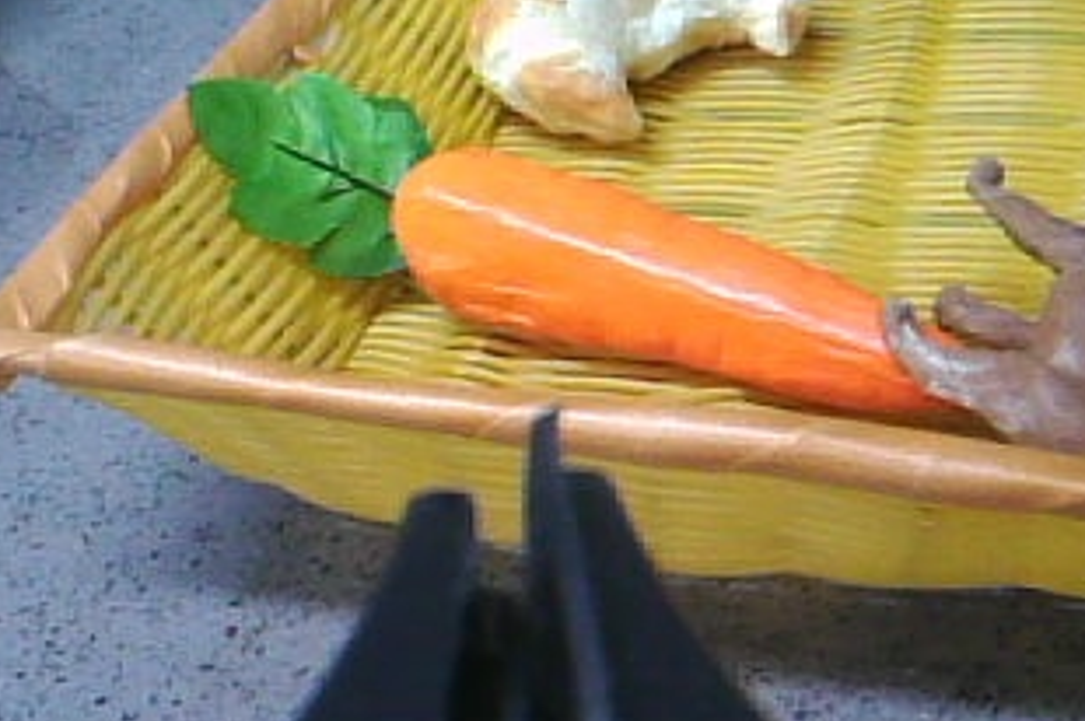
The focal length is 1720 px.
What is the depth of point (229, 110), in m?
0.40
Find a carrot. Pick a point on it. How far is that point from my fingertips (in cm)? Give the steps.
Where the fingertips would meet: at (526, 618), depth: about 11.7 cm
Carrot: at (558, 257), depth: about 37.6 cm
Forward = object depth - fingertip depth = 37.6 - 11.7 = 25.9 cm
Right of the fingertips: about 1.4 cm
Down from the fingertips: about -0.7 cm
Distance = sqrt(forward^2 + right^2 + down^2) = sqrt(25.9^2 + 1.4^2 + (-0.7)^2) = 25.9 cm
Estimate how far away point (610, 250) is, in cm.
37.3
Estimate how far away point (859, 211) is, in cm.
42.9
